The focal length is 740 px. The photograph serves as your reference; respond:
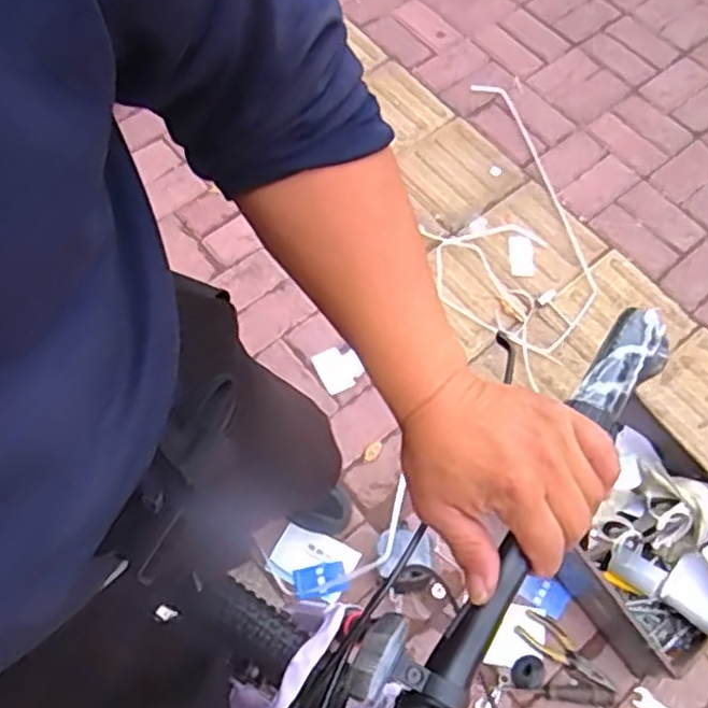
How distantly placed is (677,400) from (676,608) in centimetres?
41.5

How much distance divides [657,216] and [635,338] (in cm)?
129.1

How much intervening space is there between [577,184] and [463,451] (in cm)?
143.6

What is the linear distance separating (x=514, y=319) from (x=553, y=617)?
0.575 m

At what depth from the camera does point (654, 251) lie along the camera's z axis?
5.257 ft

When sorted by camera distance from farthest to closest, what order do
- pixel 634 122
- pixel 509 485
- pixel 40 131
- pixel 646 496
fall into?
pixel 634 122 → pixel 646 496 → pixel 509 485 → pixel 40 131

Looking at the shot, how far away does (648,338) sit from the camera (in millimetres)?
511

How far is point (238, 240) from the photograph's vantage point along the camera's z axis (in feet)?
5.178

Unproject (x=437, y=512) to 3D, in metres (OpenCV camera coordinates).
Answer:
(0.050, 0.094, 0.440)

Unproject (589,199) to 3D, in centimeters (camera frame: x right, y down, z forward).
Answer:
(54.2, -35.6, 169.1)

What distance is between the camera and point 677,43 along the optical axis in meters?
1.906

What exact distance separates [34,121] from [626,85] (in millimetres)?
1893

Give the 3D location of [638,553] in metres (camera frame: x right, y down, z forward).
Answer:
(0.479, 0.335, 1.240)

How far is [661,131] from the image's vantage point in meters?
1.740

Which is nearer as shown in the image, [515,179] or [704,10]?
[515,179]

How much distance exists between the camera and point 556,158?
1.734m

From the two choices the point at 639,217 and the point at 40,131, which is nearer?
the point at 40,131

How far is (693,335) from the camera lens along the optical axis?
1.509 m

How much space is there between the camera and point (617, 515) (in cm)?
122.8

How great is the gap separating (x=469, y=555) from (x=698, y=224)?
144.8 cm

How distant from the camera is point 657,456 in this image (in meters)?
1.275

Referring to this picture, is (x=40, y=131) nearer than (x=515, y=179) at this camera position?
Yes

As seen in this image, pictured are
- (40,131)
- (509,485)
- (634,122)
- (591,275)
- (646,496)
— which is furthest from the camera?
(634,122)
